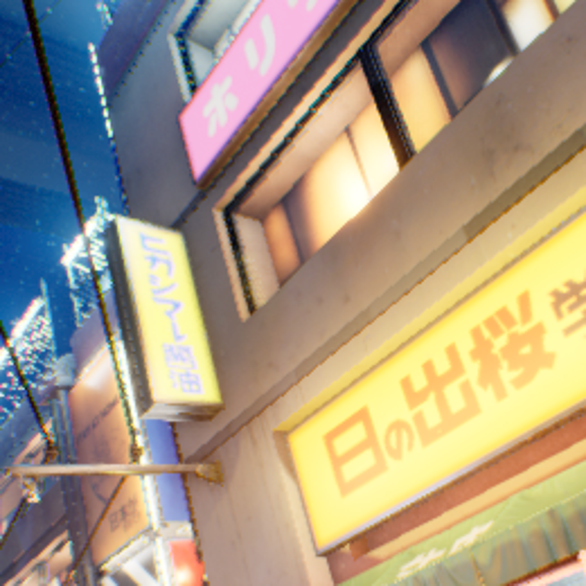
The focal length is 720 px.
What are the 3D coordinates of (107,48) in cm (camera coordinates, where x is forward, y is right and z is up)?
(1251, -268, 357)

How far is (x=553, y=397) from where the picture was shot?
17.3 feet

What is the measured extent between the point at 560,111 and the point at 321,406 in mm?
3639

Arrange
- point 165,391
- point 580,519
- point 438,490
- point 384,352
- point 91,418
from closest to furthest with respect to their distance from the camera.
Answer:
point 580,519 → point 438,490 → point 384,352 → point 165,391 → point 91,418

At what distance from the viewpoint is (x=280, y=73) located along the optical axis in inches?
332

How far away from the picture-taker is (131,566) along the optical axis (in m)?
15.0

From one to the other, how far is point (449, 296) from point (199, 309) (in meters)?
3.96

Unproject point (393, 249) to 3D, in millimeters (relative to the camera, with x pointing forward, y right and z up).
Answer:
(6808, 966, 371)

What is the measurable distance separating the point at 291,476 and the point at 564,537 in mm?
3941

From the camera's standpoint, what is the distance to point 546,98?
5716 millimetres

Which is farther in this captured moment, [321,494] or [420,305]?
[321,494]

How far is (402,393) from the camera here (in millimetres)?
6572

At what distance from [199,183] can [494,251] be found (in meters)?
4.63

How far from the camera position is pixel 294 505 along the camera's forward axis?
7.42 meters

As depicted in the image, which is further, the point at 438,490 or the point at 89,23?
the point at 89,23

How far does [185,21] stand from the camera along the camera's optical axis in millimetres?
10887

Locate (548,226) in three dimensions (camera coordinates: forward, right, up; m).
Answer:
(5.63, 2.05, 0.51)

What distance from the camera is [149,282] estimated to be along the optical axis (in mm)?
9106

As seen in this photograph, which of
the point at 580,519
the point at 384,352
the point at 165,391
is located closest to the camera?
the point at 580,519

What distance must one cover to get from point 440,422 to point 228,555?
3.41m

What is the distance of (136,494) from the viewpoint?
1528cm

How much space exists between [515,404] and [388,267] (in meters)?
1.89
